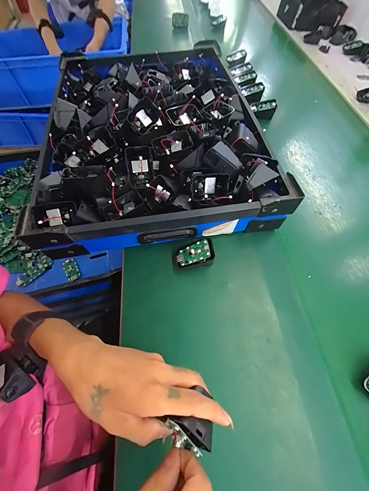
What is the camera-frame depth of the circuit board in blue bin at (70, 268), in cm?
52.3
